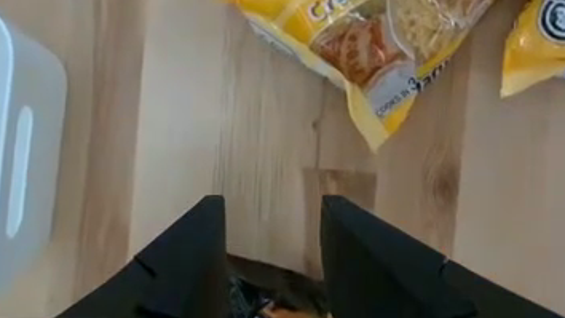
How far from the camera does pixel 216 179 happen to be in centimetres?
28.0

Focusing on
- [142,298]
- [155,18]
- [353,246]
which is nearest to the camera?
[142,298]

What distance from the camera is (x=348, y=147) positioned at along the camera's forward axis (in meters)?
0.284

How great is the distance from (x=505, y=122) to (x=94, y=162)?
22.1 cm

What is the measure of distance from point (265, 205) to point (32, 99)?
0.428 ft

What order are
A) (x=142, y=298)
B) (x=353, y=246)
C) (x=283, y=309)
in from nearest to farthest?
(x=142, y=298) → (x=353, y=246) → (x=283, y=309)

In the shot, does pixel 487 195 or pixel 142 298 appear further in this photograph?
pixel 487 195

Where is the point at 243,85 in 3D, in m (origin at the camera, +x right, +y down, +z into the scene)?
(-0.022, -0.040, 0.278)

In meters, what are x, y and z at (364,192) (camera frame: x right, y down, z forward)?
(0.043, 0.018, 0.285)

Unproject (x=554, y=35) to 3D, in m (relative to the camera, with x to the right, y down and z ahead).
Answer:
(0.121, -0.056, 0.243)

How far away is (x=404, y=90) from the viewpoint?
245 millimetres

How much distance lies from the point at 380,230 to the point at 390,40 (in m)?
0.170

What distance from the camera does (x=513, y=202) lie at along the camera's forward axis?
29.0 cm

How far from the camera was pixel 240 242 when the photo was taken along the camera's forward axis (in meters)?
0.284

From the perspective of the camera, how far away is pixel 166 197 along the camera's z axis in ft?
0.917

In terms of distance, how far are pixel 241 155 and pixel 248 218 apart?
3.4cm

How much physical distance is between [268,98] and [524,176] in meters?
0.141

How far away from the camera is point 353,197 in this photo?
0.936 ft

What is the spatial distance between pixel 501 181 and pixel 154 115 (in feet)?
0.620

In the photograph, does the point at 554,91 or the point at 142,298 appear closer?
the point at 142,298

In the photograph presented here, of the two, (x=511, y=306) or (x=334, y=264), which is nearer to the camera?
(x=511, y=306)

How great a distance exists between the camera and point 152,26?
273 mm

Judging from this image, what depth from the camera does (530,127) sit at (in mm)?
288
